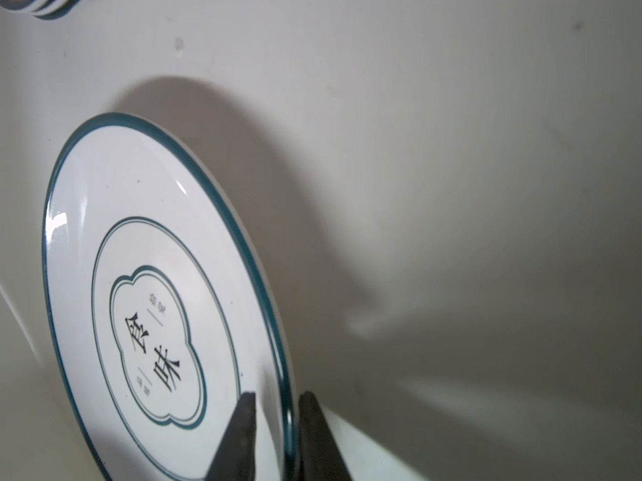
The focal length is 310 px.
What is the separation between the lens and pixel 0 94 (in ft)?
0.495

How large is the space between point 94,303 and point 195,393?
8.4cm

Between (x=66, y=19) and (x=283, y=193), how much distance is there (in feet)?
0.499

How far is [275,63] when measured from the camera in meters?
0.081

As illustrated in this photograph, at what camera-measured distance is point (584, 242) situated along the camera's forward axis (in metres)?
0.062

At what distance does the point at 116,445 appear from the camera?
0.535 feet

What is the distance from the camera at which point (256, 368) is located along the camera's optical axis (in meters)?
0.100

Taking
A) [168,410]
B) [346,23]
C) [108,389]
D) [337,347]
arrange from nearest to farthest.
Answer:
[346,23] → [337,347] → [168,410] → [108,389]

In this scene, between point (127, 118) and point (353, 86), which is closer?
point (353, 86)

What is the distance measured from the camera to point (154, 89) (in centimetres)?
11.2

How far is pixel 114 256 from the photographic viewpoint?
0.447ft

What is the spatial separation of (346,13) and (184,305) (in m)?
0.105

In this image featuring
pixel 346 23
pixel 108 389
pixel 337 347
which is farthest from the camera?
pixel 108 389

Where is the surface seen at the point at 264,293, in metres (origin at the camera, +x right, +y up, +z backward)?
(-0.016, -0.013, -0.082)

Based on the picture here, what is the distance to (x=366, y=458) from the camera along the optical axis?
9.4 centimetres

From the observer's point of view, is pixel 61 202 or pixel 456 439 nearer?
pixel 456 439

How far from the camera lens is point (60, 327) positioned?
17.0 centimetres

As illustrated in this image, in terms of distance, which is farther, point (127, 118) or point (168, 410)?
point (168, 410)

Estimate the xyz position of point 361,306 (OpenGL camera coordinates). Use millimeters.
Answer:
(10, -16, -86)

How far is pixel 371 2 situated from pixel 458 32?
0.77 inches

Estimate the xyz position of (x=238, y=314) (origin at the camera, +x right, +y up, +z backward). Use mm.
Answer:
(-28, -23, -101)

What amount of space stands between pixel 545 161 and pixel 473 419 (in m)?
0.055
